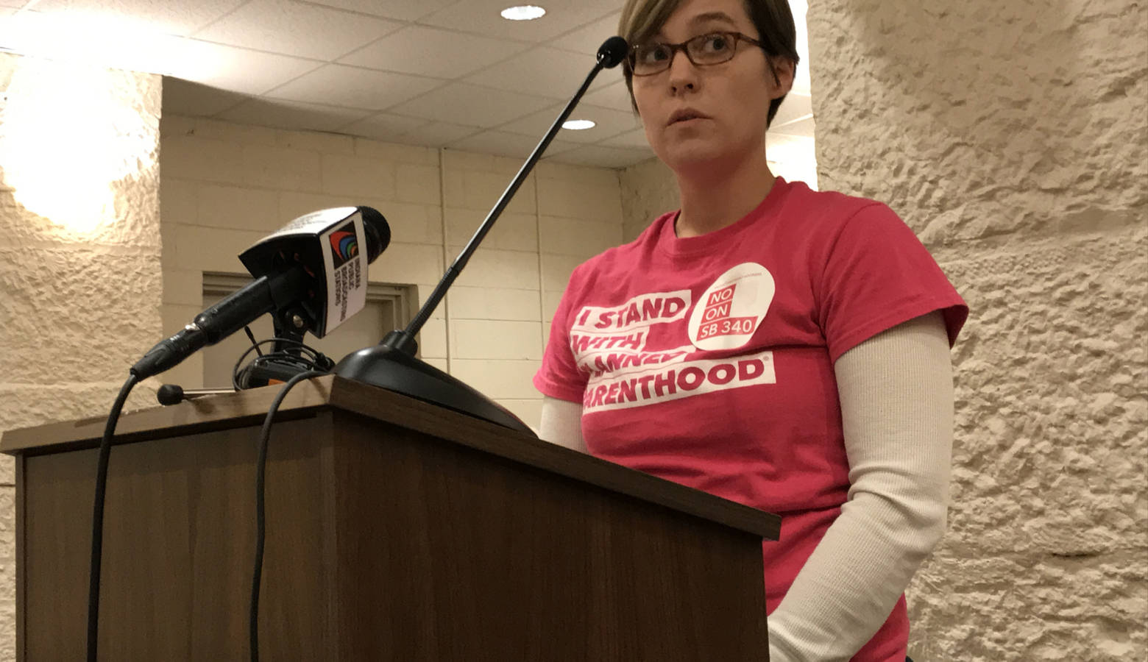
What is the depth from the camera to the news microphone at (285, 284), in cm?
84.2
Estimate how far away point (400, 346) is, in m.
0.718
